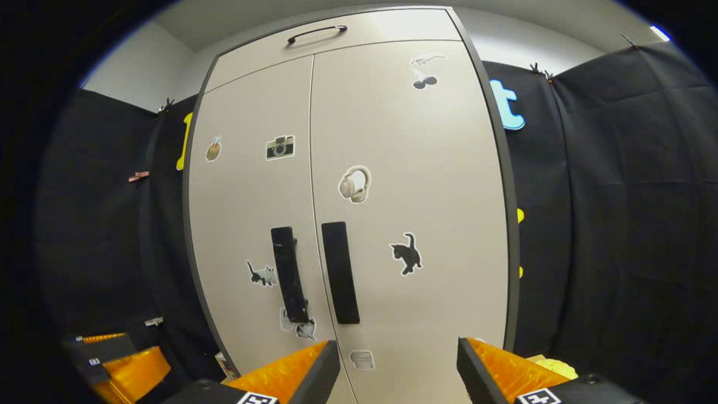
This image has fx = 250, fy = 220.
**Question:** Distance of the point at (477, 103) relative to the point at (211, 160)? Give it in m. Number only.
**Answer:** 0.428

**Question:** Where in the image can you see the cabinet?
**Answer:** (433, 181)

**Question:** Depth to the point at (532, 291), please. Give it in m. Number only.
**Answer:** 0.651

